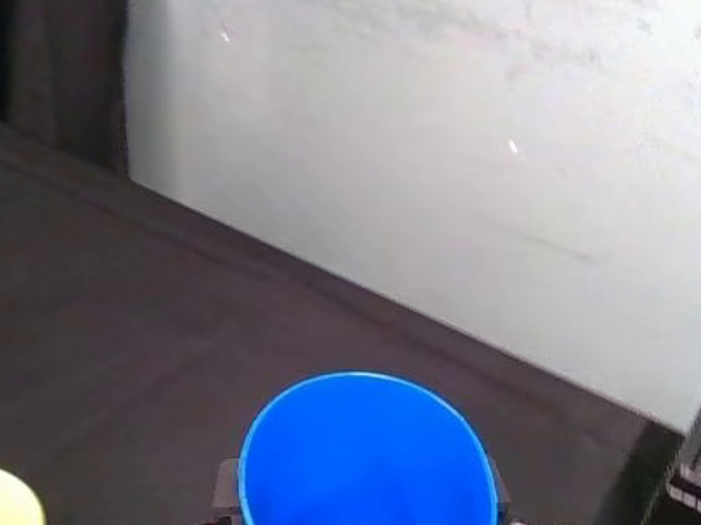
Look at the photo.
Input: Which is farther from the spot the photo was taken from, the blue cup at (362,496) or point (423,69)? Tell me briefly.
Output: Looks like point (423,69).
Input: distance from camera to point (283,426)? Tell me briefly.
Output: Around 17 cm.
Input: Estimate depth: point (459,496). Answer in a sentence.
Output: It's roughly 17 cm from the lens.
